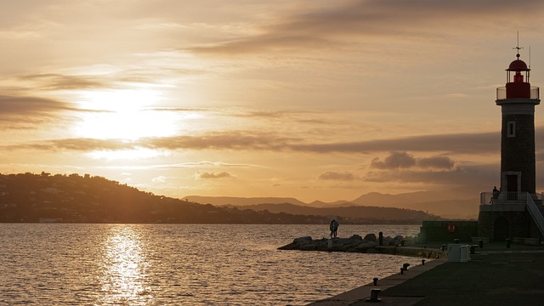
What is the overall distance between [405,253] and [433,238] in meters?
3.80

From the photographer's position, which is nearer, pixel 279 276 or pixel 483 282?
pixel 483 282

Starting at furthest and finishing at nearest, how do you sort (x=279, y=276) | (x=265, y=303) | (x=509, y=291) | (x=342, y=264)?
(x=342, y=264) > (x=279, y=276) > (x=265, y=303) > (x=509, y=291)

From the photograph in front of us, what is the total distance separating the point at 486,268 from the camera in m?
37.2

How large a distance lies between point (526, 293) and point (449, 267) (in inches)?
480

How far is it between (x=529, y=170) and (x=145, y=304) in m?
35.5

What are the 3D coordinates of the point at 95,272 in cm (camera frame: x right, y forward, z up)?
(-1325, 6400, -897)

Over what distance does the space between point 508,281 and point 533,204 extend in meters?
34.4

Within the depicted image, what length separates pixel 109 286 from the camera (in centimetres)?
5072

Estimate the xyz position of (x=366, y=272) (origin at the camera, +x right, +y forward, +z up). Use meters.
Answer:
(6.36, 57.19, -8.02)

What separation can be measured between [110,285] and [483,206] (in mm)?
29676

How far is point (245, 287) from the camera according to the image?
4800 centimetres

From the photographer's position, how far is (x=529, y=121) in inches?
2522

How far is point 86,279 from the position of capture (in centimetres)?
5650

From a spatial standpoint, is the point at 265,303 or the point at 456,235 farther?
the point at 456,235

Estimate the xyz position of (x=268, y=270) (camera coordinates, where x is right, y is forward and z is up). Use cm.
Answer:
(-27, 6109, -844)

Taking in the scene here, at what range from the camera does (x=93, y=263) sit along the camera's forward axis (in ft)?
249

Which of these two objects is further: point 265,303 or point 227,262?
point 227,262

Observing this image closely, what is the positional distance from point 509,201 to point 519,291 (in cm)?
3875

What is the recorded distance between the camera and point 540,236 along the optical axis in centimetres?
6178

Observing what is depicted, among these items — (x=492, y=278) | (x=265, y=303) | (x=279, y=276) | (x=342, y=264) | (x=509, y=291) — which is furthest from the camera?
(x=342, y=264)

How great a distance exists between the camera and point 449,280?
3169 centimetres

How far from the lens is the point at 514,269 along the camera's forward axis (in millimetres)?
36500
